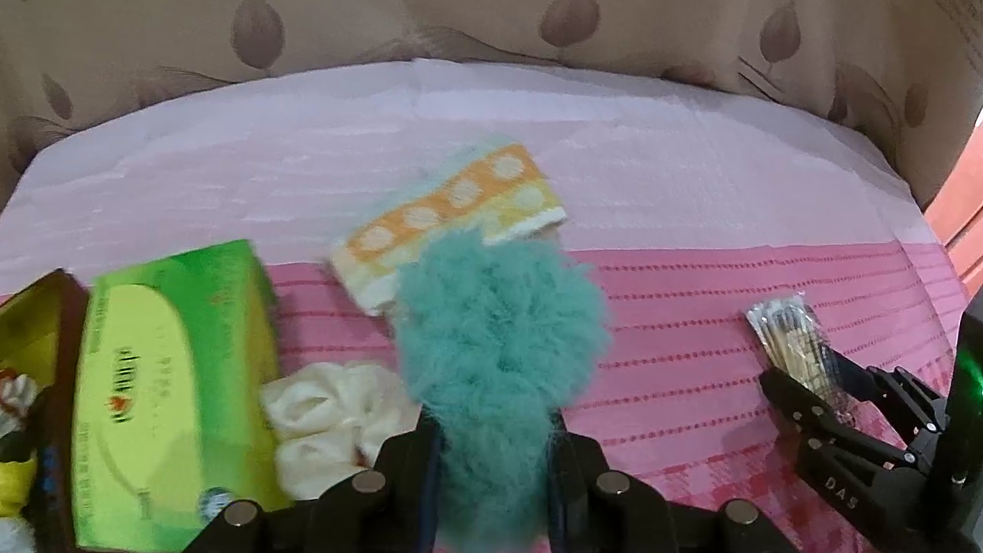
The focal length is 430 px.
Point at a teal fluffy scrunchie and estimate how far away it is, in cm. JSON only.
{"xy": [502, 333], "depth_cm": 10.6}
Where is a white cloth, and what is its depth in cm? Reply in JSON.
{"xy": [331, 415], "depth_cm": 16.0}
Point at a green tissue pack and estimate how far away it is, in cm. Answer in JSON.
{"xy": [173, 437], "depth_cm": 11.5}
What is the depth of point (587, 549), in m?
0.062
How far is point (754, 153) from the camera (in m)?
0.331
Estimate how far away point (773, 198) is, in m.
0.300
